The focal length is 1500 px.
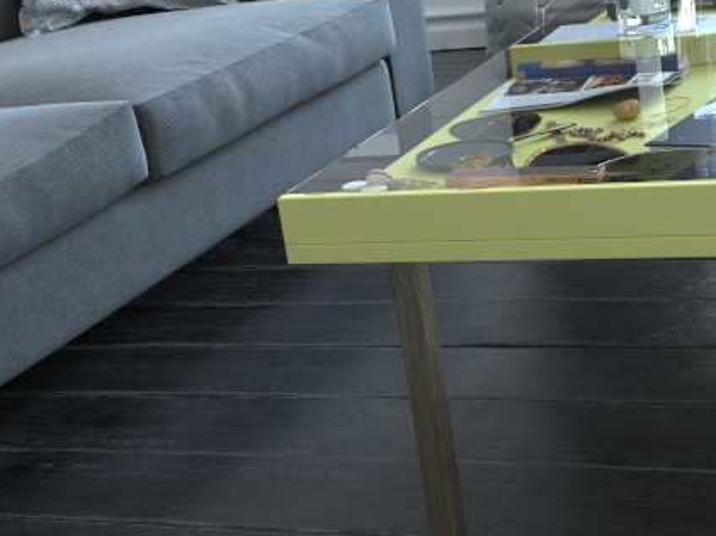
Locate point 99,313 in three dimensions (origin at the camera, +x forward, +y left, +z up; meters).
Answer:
(2.17, 0.36, -0.06)

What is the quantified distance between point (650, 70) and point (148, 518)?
6.88 meters

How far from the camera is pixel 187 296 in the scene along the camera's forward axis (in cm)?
250

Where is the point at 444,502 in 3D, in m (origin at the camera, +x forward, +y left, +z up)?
(1.51, -0.09, -0.23)

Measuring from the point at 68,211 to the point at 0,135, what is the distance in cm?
14

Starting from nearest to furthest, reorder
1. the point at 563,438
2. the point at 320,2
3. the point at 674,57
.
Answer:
the point at 563,438 < the point at 320,2 < the point at 674,57

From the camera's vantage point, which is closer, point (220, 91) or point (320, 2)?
point (220, 91)

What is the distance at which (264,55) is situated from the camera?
2.57 m

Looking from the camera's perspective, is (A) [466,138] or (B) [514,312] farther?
(A) [466,138]

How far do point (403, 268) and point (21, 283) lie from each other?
753 mm

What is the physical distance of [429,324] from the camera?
4.79 ft

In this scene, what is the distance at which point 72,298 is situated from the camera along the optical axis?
211cm

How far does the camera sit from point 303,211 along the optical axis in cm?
139

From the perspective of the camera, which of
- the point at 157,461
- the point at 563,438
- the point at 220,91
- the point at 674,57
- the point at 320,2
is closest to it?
the point at 563,438

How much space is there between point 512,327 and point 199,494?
1.82ft

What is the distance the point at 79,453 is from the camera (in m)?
1.94

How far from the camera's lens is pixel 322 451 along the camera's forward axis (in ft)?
5.99

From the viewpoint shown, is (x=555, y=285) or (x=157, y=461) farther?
(x=555, y=285)

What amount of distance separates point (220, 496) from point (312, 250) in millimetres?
458

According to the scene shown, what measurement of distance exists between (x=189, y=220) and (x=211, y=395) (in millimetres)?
414

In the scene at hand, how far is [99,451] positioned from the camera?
193 centimetres

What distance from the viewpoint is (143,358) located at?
2246 millimetres

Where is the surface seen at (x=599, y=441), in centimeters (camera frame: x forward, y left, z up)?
(172, -28, -20)
